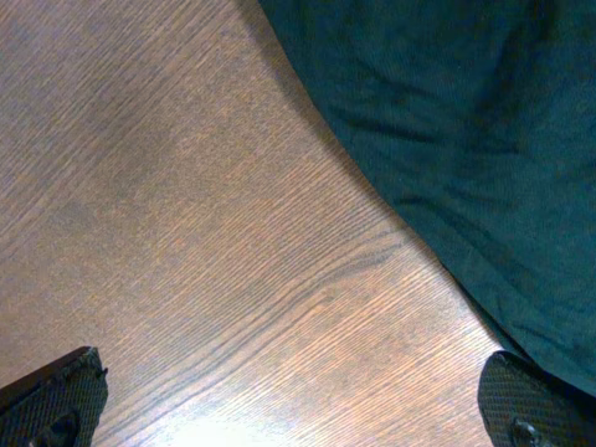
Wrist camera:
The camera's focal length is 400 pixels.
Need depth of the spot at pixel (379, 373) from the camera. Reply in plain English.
Around 281 mm.
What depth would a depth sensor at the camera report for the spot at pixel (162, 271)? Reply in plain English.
Depth: 284 mm.
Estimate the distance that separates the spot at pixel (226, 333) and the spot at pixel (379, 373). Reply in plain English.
The distance is about 111 mm.
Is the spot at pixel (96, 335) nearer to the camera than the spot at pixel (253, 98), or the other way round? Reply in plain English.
Should be the spot at pixel (253, 98).
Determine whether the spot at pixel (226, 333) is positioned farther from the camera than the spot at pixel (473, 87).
yes
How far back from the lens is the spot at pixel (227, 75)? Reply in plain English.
The spot at pixel (227, 75) sits about 251 mm away.
